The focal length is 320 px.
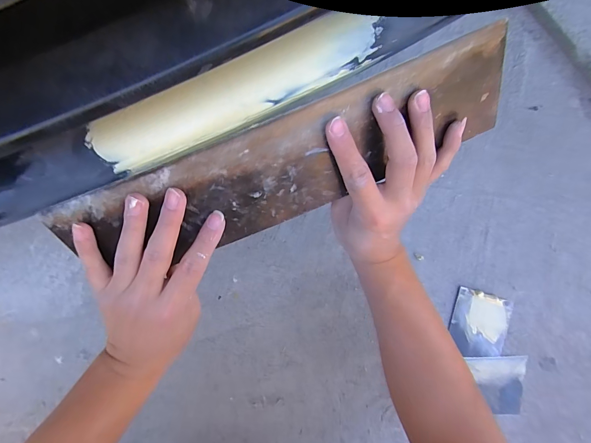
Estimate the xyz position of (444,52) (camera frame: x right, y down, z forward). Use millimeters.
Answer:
(110, -124, 239)

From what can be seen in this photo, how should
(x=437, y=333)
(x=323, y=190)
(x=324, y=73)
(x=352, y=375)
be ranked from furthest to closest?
(x=352, y=375)
(x=437, y=333)
(x=323, y=190)
(x=324, y=73)

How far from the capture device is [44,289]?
0.490 metres

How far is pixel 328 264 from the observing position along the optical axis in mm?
474

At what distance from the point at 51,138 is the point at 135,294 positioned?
0.414 ft

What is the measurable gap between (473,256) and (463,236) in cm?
3.1

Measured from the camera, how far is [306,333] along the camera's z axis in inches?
18.29

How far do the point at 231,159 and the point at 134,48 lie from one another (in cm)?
9.0

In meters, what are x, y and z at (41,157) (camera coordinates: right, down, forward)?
(-0.180, -0.045, 0.230)

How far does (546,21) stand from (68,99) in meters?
0.668

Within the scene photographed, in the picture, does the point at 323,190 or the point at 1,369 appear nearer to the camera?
the point at 323,190

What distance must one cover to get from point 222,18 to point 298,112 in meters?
0.078

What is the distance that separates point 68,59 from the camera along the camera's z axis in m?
0.175

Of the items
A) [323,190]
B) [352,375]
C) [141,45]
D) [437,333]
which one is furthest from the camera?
[352,375]

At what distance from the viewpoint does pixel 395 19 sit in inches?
9.13

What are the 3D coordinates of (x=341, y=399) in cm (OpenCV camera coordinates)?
(6.4, 24.6, 44.8)

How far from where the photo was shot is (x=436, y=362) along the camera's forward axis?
0.308 metres

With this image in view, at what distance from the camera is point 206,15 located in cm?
17.4

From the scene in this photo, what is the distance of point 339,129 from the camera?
0.238 metres

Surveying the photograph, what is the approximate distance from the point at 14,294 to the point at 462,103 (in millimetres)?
642

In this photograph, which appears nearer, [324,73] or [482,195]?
[324,73]

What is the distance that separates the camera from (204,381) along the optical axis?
0.467 metres

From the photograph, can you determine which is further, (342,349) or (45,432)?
(342,349)
